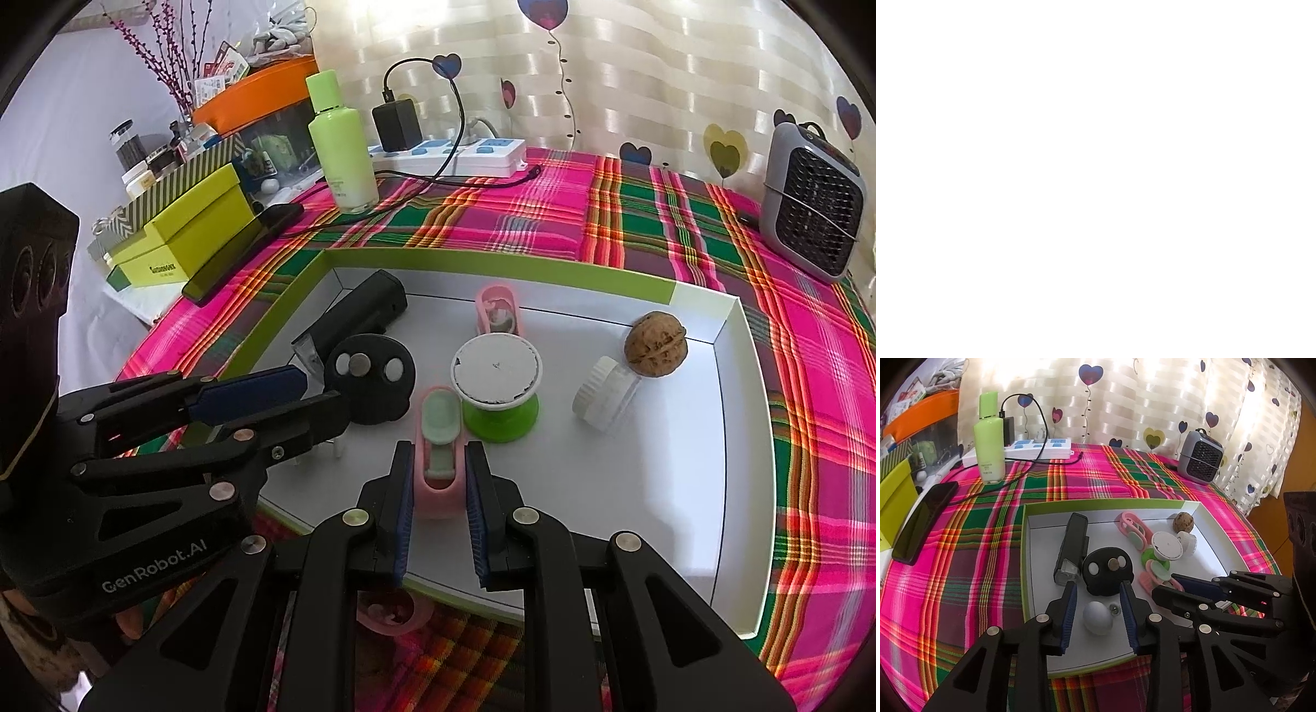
Out of the black bike light at (356, 318) and the power strip at (455, 153), which is closer in?
Answer: the black bike light
how far is the black bike light at (356, 318) from the pink clip at (438, 466) in real life
A rough figure will do. Spell it out.
Answer: nine centimetres
How far does the camera sit from the walnut at (656, 351)? A rough figure will do. Spell it out.
Answer: twelve centimetres
Which is at less depth: the pink clip at (438, 466) or the phone at (241, 249)?
Answer: the pink clip
